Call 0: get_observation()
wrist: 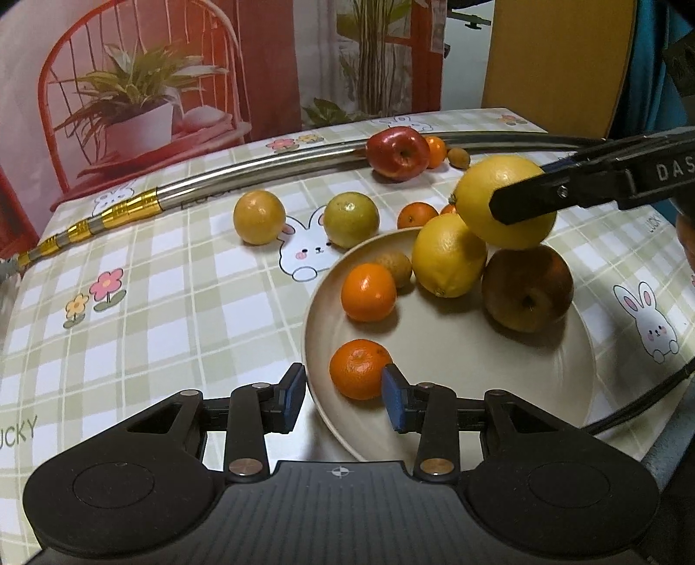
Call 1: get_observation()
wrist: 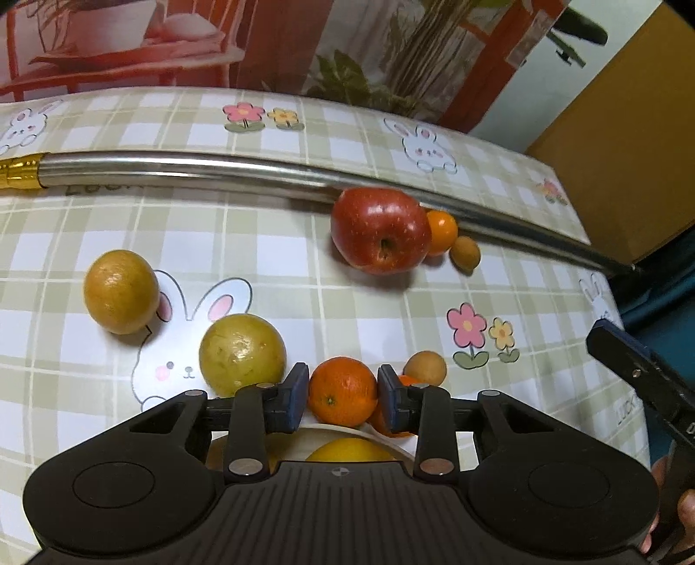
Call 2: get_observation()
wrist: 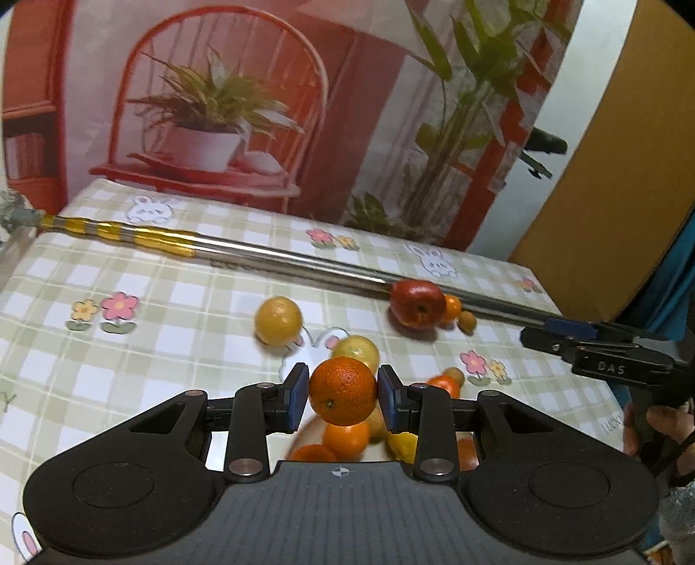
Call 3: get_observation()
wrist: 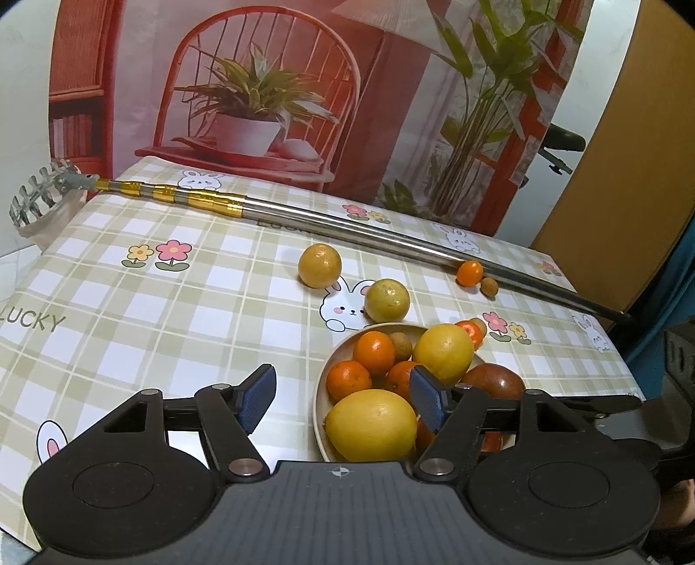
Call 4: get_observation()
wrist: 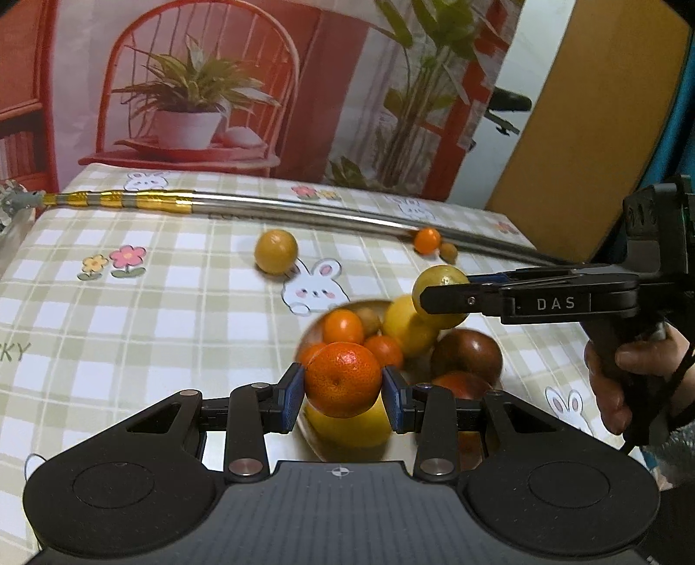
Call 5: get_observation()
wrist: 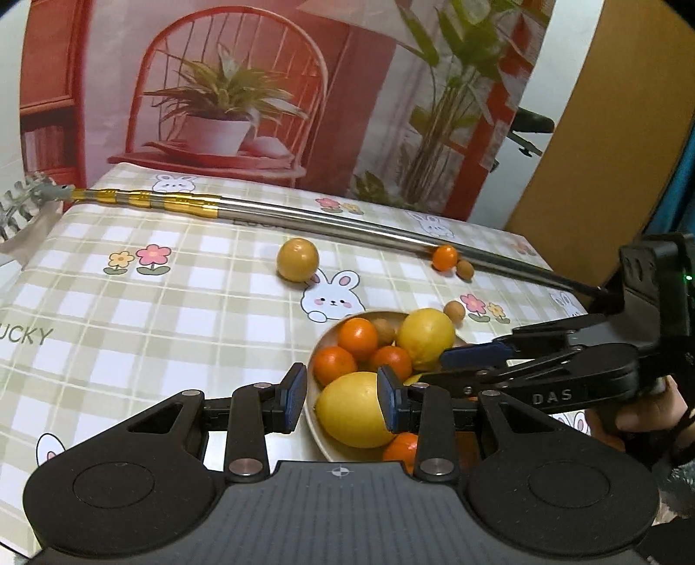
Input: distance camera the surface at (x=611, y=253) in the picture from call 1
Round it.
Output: From the lens, the surface at (x=611, y=253) in the picture from call 1 is about 17 inches away.
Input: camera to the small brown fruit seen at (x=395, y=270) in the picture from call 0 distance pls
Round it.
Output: The camera sees the small brown fruit seen at (x=395, y=270) in the picture from call 0 at a depth of 8 inches.
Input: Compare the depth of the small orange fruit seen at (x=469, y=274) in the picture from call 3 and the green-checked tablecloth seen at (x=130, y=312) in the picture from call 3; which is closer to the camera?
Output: Of the two, the small orange fruit seen at (x=469, y=274) in the picture from call 3 and the green-checked tablecloth seen at (x=130, y=312) in the picture from call 3, the one nearest the camera is the green-checked tablecloth.
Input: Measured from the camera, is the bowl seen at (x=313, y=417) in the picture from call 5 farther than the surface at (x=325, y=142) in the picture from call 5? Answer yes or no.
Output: no
